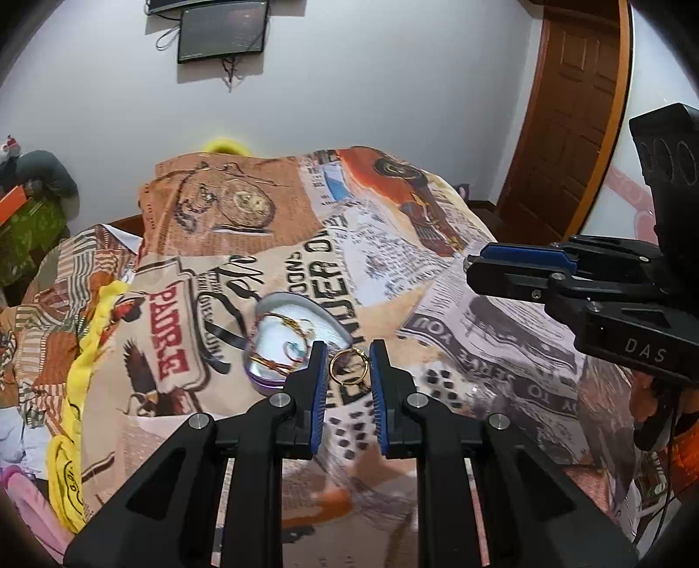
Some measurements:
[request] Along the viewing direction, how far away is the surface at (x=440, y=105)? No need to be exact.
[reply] Around 136 centimetres
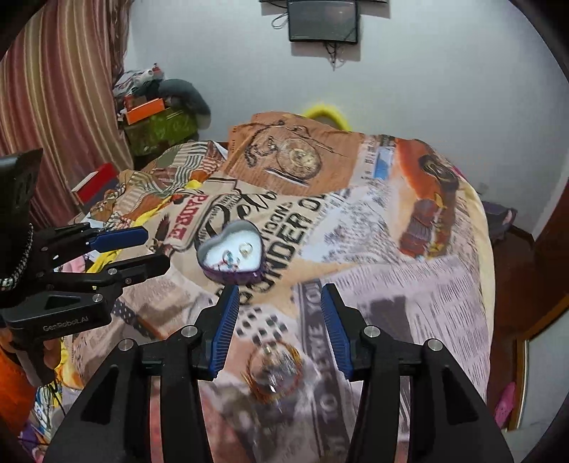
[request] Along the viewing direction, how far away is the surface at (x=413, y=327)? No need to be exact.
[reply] Around 22 centimetres
